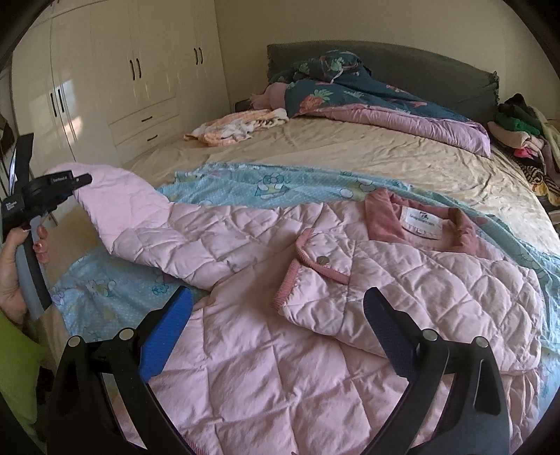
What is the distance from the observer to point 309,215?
1.157ft

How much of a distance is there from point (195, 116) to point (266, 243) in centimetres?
232.9

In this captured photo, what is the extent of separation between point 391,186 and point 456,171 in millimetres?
409

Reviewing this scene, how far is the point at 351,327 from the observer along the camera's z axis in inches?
7.39

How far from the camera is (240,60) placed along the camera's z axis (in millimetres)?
1890

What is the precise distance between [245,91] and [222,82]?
14.00 inches

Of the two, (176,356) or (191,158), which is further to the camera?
(191,158)

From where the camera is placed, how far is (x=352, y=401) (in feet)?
0.476

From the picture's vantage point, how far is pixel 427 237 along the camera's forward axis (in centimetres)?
31.1

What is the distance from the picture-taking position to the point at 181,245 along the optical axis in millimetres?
291

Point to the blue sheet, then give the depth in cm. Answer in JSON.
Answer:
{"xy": [244, 185], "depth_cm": 48.9}

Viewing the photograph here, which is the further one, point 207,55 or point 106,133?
point 207,55

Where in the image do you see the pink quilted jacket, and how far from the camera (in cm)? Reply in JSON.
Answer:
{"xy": [315, 315], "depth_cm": 20.2}

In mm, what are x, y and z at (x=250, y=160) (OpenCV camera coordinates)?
(-90, -221, 659)

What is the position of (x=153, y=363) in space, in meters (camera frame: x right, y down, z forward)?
(-0.051, 0.054, 0.064)

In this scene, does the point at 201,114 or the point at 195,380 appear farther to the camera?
the point at 201,114

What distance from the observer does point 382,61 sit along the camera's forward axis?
118.2 cm

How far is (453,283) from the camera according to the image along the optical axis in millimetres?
191

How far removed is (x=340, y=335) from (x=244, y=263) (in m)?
0.148
